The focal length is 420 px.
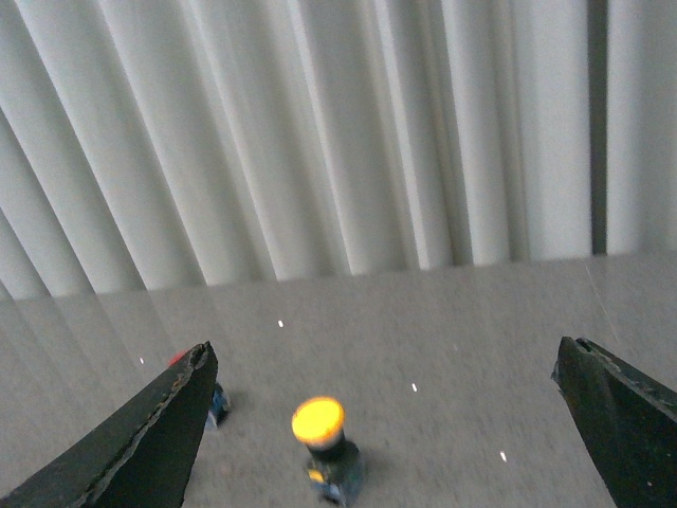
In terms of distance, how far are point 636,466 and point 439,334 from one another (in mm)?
423

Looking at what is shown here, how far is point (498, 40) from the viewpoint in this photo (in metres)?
0.521

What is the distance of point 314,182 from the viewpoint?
2.276 feet

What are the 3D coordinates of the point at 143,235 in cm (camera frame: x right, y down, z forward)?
(-35.6, -4.3, 76.3)

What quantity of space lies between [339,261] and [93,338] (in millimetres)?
433

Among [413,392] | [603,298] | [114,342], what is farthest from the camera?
[114,342]

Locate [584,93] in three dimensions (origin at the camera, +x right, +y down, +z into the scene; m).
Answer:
(0.293, -0.198, 0.498)

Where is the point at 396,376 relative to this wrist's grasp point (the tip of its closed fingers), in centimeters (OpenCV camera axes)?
(5.2, 10.1, 34.2)

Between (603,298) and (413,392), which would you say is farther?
(603,298)

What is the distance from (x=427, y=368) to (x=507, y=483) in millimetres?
147

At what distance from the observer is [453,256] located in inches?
26.57

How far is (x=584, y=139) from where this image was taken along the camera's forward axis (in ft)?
1.710

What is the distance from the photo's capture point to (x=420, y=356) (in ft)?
1.526

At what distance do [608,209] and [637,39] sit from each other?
0.202 metres

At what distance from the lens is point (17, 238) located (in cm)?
84.1

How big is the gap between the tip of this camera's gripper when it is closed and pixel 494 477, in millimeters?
278

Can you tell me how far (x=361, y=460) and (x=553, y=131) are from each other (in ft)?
1.506

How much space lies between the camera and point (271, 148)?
665 millimetres

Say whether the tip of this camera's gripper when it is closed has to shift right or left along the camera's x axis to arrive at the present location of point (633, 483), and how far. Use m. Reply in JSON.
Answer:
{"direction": "right", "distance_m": 0.047}

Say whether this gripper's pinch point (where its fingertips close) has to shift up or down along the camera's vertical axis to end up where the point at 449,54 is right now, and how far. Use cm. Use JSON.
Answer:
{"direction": "up", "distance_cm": 28.3}

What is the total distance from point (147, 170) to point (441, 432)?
2.043ft

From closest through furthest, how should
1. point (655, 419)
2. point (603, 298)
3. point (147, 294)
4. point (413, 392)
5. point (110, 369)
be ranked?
1. point (655, 419)
2. point (413, 392)
3. point (603, 298)
4. point (110, 369)
5. point (147, 294)

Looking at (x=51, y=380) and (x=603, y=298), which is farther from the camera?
(x=51, y=380)

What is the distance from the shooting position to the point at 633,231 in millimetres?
553

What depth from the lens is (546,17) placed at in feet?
1.575

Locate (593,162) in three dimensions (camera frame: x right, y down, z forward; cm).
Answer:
(33.2, -12.6, 54.4)

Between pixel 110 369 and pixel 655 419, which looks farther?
pixel 110 369
